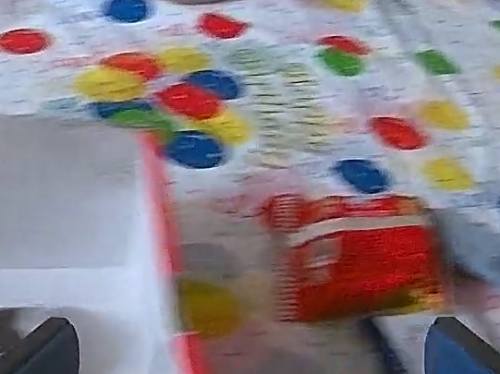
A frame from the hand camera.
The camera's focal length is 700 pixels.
> Write the position of the red packet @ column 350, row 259 relative to the camera as x, y, z, in cm, using the axes x right, y up, z backward.
(5.5, -5.4, -38.8)
